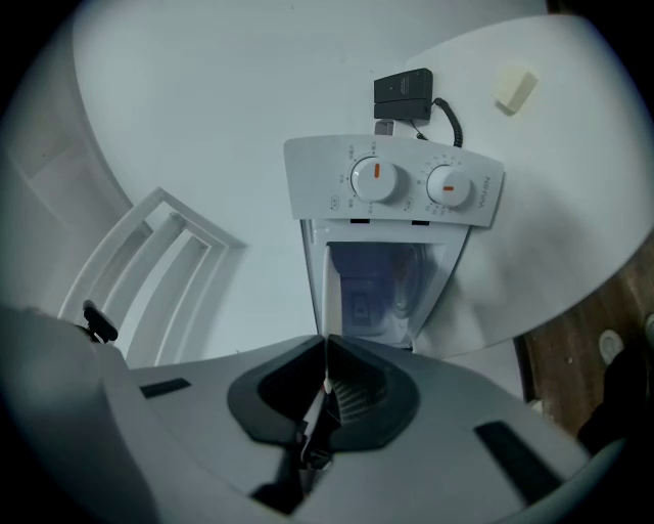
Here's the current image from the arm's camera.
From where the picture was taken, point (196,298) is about 74 centimetres away.
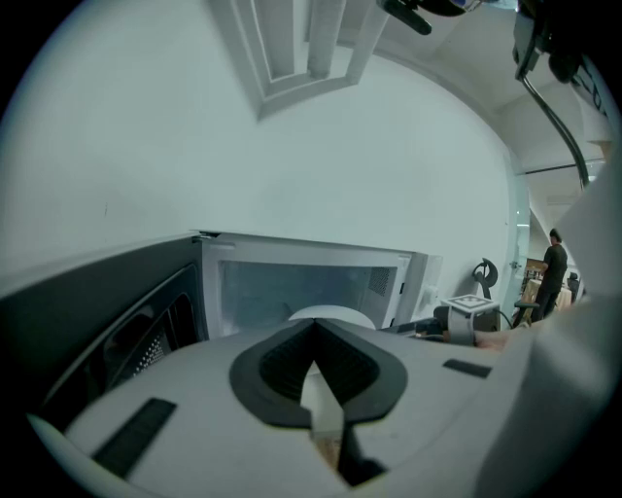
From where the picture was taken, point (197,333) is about 11 centimetres away.
